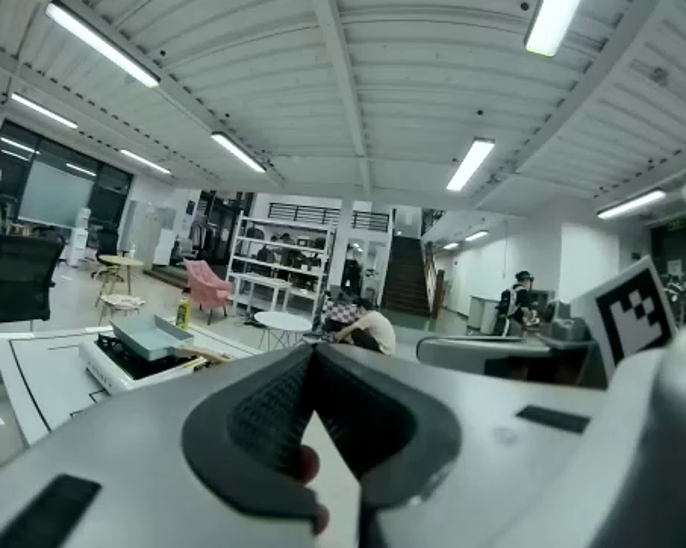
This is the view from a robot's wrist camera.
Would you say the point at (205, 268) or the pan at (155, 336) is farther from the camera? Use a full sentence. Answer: Ranking the point at (205, 268) and the pan at (155, 336) by depth, the farther comes out as the point at (205, 268).
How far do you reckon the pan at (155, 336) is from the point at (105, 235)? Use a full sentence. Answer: The distance of the pan at (155, 336) from the point at (105, 235) is about 15.8 feet.
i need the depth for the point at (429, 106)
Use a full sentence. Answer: Looking through the camera, the point at (429, 106) is about 6.1 feet away.
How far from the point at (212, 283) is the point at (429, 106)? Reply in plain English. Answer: Straight-line distance, the point at (429, 106) to the point at (212, 283): 12.2 feet.
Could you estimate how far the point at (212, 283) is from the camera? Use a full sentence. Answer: Relative to the camera, the point at (212, 283) sits at a depth of 10.7 feet.
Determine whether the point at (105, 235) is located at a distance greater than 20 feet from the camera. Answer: No
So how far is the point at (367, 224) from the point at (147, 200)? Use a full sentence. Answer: Measured point to point, the point at (367, 224) and the point at (147, 200) are 16.2 feet apart.
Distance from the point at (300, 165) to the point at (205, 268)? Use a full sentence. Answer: The point at (205, 268) and the point at (300, 165) sit about 8.0 feet from each other.
